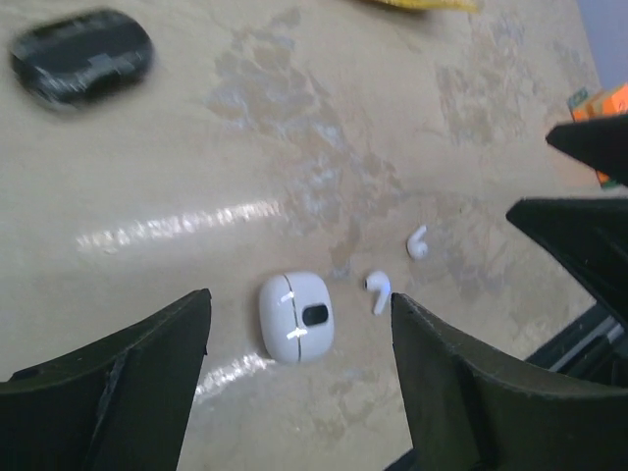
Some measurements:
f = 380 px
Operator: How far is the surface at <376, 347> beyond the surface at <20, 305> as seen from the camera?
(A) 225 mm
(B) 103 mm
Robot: (B) 103 mm
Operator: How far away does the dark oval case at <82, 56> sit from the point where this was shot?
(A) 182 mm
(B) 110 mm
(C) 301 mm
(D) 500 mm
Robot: (A) 182 mm
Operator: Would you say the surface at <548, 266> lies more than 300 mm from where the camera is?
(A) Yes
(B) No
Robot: (A) Yes
